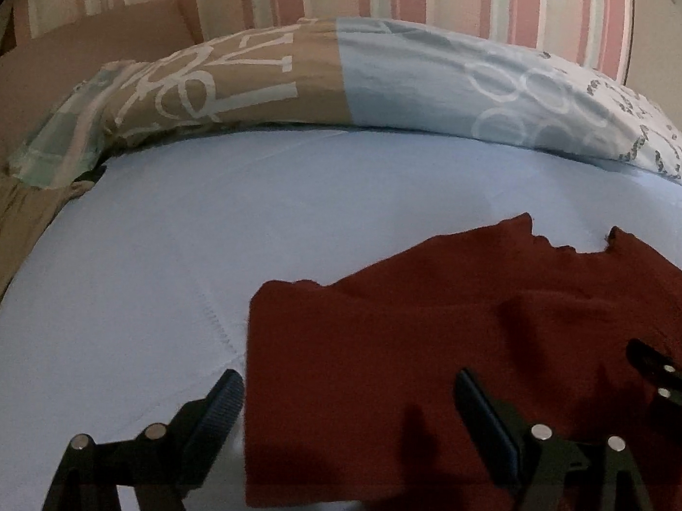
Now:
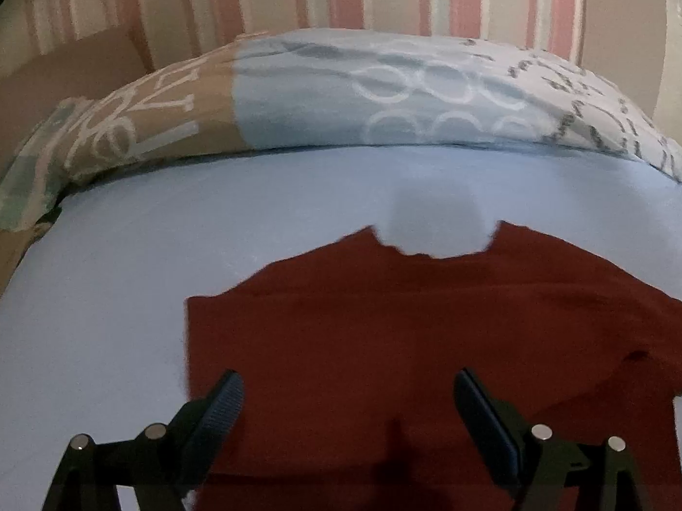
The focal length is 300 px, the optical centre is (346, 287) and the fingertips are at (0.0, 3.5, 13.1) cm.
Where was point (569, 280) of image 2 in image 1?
[670, 297]
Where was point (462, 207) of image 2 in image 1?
[573, 211]
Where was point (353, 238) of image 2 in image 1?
[512, 222]
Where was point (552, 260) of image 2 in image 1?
[657, 274]
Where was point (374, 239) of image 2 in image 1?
[530, 227]
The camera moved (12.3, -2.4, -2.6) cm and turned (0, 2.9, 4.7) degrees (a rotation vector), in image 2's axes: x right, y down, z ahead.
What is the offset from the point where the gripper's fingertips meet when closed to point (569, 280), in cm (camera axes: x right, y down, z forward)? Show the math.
Same point in image 1: (670, 297)
Lens distortion: too large to triangulate
Estimated depth ≈ 22.4 cm
Right of the camera ≈ 20.9 cm
Down from the camera ≈ -0.7 cm
From the fingertips = (right, down, depth) − fingertips = (20.9, -0.7, 22.4) − (0.0, 3.5, 13.1) = (20.9, -4.2, 9.3) cm
Is that point where the fingertips would close? no
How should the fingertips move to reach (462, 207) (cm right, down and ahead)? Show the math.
Same point in image 1: (573, 211)
Lens distortion: too large to triangulate
Estimated depth ≈ 31.4 cm
Right of the camera ≈ 13.2 cm
Down from the camera ≈ -9.1 cm
From the fingertips = (right, down, depth) − fingertips = (13.2, -9.1, 31.4) − (0.0, 3.5, 13.1) = (13.2, -12.6, 18.3) cm
Is that point where the fingertips would close? no
